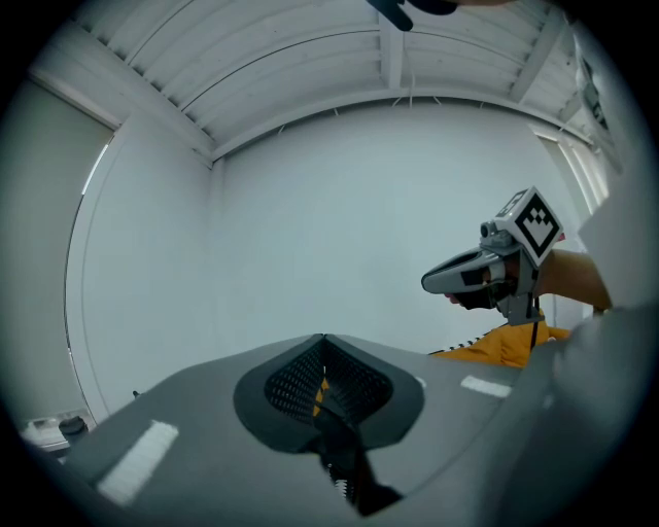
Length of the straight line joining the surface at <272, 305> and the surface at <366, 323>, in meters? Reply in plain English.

Taking depth into account, the surface at <272, 305> and the surface at <366, 323> are 0.660 meters apart.

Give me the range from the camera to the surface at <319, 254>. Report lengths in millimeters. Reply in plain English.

The distance between the lens and the surface at <319, 254> is 1048 millimeters.

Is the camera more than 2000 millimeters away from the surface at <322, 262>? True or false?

False

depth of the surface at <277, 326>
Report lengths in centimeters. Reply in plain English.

Seen from the camera, the surface at <277, 326> lies at a depth of 103.3 centimeters.

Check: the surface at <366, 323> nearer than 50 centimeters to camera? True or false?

False

